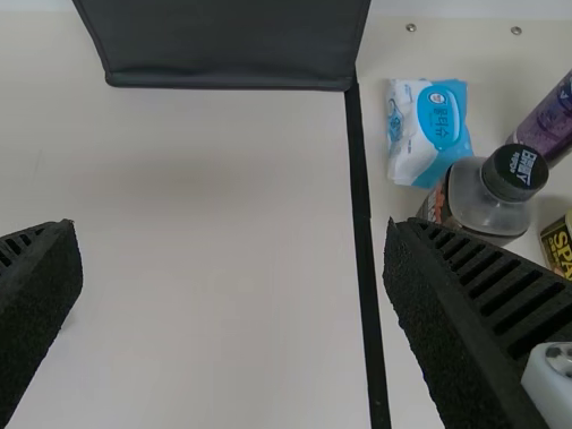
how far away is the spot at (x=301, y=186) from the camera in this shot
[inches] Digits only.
19.3
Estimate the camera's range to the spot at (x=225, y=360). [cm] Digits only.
41.3
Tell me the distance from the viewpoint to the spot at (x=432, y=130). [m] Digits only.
0.464
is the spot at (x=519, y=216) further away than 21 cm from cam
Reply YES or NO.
YES
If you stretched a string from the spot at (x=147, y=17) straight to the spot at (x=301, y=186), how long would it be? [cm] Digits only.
24.1
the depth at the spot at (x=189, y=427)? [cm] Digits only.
38.8
